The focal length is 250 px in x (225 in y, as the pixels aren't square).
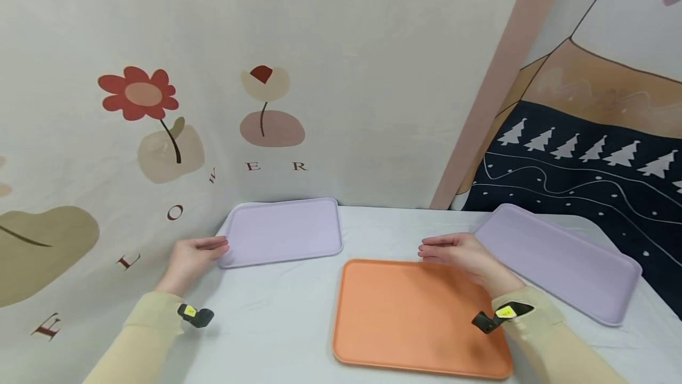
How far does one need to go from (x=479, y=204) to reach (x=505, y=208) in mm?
65

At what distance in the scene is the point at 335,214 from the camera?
706 mm

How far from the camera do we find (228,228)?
2.182 feet

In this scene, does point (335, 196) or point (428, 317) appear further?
point (335, 196)

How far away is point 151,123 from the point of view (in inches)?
17.32

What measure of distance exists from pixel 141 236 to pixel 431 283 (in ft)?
1.842

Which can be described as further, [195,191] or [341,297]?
[195,191]

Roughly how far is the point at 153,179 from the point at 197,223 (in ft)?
0.490

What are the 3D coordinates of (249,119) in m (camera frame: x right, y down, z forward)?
(-0.224, -0.177, 0.557)

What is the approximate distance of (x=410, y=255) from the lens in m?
0.593

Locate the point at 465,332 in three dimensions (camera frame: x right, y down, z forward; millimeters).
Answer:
(207, 281, 451)

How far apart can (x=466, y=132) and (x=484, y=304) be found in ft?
1.273

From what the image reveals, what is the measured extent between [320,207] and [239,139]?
0.949 feet

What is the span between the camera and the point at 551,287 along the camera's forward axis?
508mm

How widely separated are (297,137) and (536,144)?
0.546 meters

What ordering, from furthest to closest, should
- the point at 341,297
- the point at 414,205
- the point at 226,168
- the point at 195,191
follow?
the point at 414,205, the point at 226,168, the point at 195,191, the point at 341,297

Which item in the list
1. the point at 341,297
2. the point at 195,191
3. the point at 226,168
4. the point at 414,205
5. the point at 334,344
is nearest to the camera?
the point at 334,344

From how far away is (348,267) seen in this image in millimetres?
562

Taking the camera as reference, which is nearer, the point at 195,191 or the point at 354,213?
the point at 195,191

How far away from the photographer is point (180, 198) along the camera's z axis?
529 mm

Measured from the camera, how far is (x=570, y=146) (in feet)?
1.802

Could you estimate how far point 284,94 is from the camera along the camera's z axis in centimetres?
51.5

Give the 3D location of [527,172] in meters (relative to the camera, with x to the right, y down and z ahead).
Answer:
(0.440, -0.053, 0.625)
